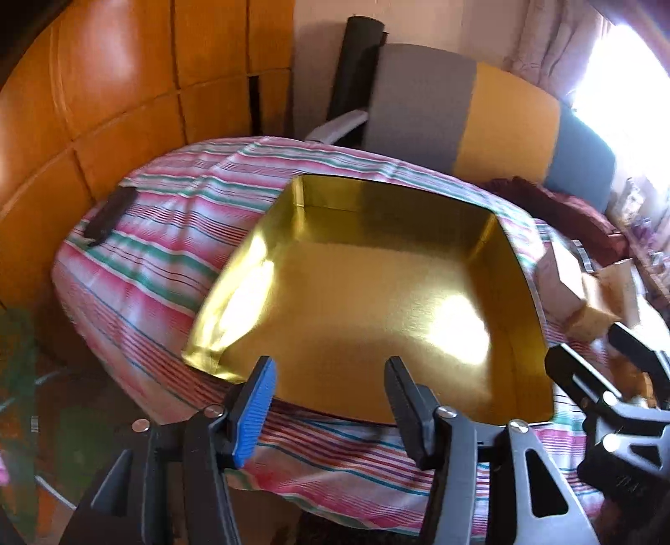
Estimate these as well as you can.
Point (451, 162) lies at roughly 79.7 centimetres from the camera.
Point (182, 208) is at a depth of 33.3 centimetres.
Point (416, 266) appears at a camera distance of 27.3 centimetres.
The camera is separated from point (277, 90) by 88.9 centimetres.
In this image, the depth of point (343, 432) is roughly 16.6 centimetres.
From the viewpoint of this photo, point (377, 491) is 13.7 centimetres away.
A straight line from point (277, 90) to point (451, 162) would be 82.5 centimetres long.
